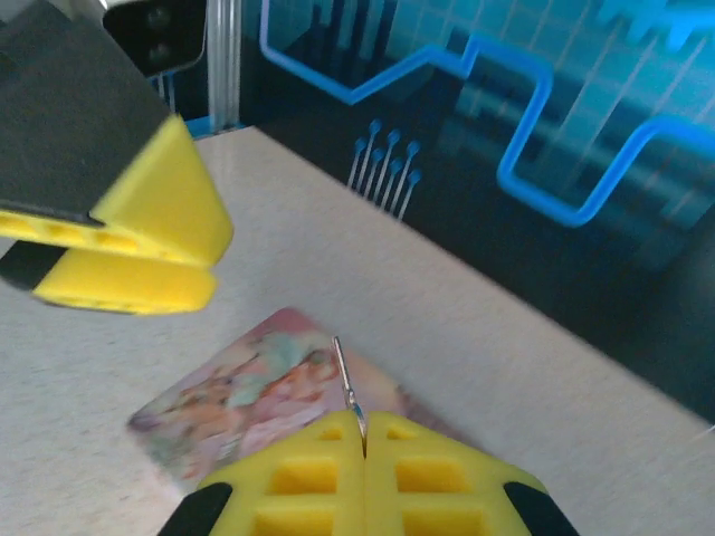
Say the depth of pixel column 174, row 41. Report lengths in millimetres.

177mm

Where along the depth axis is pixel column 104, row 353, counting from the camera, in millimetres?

441mm

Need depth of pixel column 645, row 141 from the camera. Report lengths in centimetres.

46.5cm

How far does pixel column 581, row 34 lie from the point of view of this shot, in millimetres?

462mm

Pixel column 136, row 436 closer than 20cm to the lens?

Nope

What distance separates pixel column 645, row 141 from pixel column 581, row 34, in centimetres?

13.3cm

